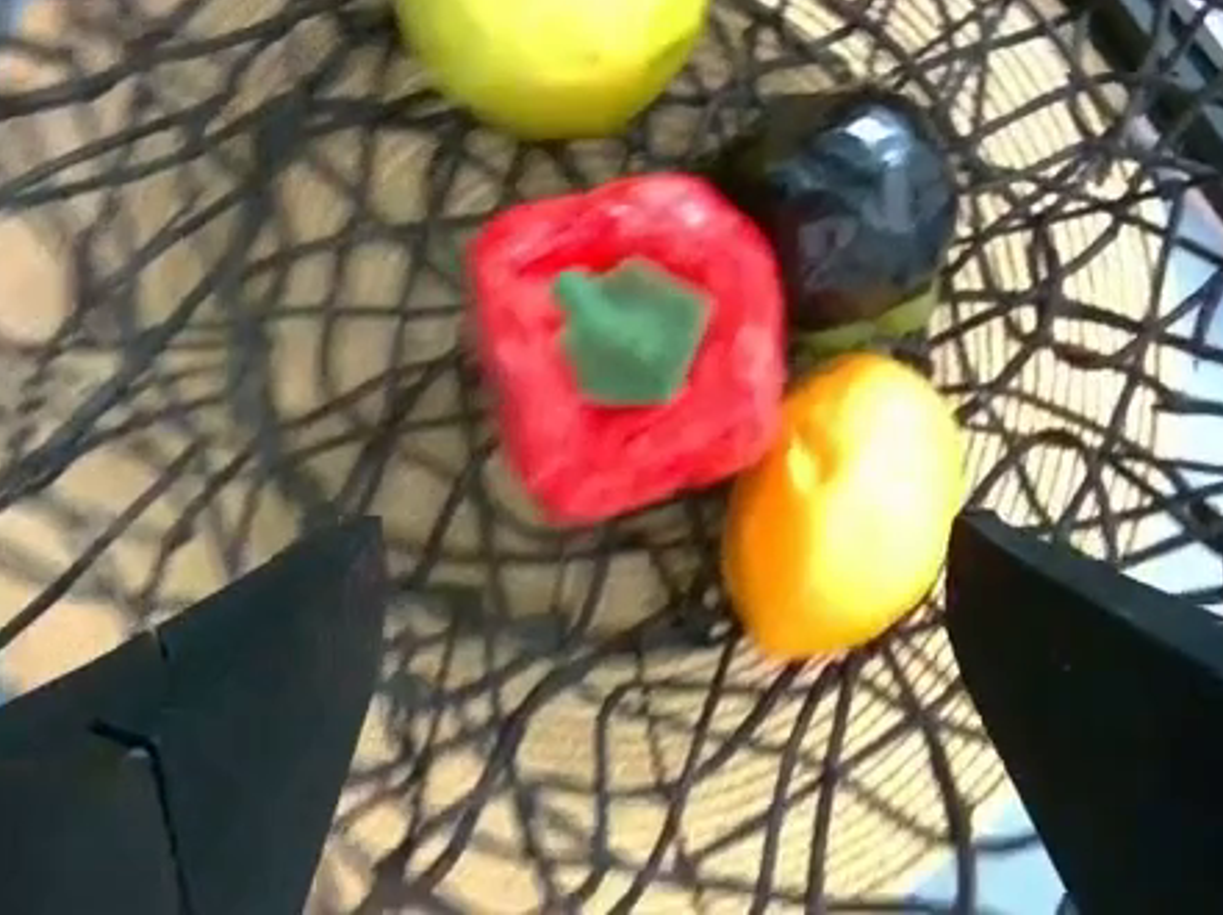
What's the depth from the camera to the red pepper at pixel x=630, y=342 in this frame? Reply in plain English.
I'd say 0.165 m.

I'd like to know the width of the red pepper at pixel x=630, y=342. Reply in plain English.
0.056 m or so.

